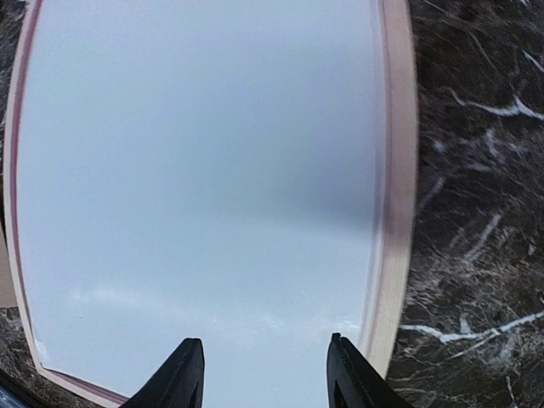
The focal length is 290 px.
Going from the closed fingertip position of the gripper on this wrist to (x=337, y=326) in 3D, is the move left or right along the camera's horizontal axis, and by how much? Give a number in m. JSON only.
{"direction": "right", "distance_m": 0.046}

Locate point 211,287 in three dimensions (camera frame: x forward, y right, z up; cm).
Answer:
(18.8, -3.6, -5.6)

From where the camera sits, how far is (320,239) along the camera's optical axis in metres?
0.173

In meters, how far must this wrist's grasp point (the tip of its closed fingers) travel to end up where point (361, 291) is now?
0.095

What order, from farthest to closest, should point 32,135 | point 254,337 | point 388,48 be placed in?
1. point 32,135
2. point 254,337
3. point 388,48

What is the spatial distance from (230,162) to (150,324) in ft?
0.449

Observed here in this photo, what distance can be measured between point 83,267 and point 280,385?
0.181m

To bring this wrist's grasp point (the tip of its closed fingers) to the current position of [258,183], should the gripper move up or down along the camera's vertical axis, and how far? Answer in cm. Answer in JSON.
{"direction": "up", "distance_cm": 6.5}

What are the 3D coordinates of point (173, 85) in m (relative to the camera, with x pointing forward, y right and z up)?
(0.180, -0.061, 0.081)

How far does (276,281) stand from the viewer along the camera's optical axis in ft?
0.587

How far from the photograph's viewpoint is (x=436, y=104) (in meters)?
0.154

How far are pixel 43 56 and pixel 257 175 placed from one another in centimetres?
24.1

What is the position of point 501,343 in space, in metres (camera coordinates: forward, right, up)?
(0.157, 0.185, -0.109)

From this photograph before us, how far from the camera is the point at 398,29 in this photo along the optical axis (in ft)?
0.475

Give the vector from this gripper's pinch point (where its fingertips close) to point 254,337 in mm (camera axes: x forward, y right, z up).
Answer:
(89, -7, -38)

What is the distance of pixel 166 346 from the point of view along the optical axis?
19.6cm

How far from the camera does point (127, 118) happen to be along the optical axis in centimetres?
18.7

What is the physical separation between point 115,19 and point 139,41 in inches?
1.60

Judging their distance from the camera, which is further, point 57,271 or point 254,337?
point 57,271

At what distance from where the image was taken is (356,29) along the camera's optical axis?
0.153 metres

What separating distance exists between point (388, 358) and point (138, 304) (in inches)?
7.19

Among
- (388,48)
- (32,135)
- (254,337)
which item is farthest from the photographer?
(32,135)

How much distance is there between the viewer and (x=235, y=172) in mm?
178

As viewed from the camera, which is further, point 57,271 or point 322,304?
point 57,271

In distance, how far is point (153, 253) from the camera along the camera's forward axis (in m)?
0.194

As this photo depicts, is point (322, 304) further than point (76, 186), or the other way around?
point (76, 186)

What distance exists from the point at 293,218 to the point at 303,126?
55 mm
